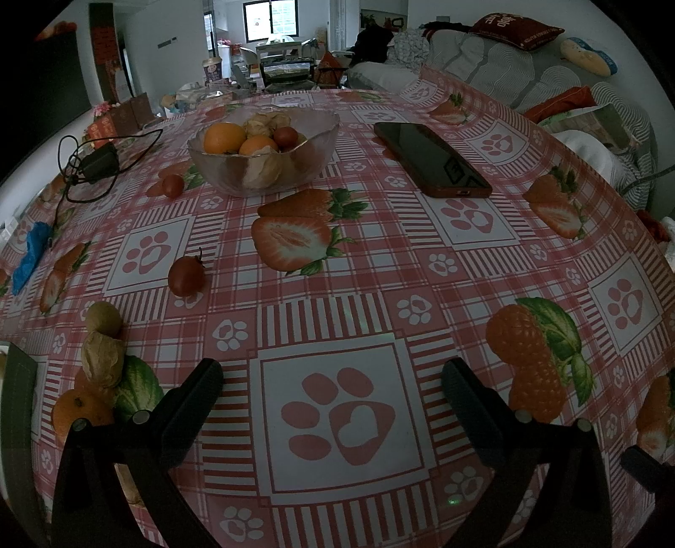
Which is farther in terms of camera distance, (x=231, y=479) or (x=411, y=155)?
(x=411, y=155)

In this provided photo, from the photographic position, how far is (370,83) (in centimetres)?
145.6

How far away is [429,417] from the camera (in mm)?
98

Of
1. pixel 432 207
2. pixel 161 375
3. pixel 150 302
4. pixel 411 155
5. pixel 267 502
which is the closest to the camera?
pixel 267 502

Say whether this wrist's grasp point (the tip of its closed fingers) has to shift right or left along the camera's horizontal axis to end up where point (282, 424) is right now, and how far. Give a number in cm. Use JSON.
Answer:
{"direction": "left", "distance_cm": 2.0}

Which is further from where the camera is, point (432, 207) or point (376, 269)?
point (432, 207)

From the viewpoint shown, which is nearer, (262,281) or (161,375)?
(161,375)

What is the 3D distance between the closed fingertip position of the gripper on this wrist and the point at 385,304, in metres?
0.039

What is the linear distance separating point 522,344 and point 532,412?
40mm

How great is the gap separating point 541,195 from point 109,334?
37.9cm

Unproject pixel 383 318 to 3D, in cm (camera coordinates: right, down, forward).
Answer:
(2.6, 1.5, 12.8)

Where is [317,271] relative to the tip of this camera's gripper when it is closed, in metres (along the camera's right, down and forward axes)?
(-0.007, -0.044, 0.015)

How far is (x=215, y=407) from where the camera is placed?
0.329ft

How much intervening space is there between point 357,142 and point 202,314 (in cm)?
23.5

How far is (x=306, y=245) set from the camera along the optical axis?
15.7 cm

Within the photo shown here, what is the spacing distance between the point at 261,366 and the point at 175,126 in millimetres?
492

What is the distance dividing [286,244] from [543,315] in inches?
6.82

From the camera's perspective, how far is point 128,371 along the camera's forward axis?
0.107 metres

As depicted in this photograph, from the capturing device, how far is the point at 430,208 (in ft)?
0.600

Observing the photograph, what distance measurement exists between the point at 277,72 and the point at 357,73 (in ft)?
4.970

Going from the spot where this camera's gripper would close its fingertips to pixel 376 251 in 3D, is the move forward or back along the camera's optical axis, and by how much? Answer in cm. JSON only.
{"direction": "forward", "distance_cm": 2.4}

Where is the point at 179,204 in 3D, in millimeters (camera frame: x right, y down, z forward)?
(-134, -73, 192)

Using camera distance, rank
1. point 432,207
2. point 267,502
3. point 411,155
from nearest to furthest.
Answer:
point 267,502 < point 432,207 < point 411,155

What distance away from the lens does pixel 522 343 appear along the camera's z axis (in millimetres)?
116

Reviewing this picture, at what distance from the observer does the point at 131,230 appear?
0.176 meters

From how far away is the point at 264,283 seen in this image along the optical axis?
0.464ft

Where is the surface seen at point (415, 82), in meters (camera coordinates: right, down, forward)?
(0.175, -0.427, 0.393)
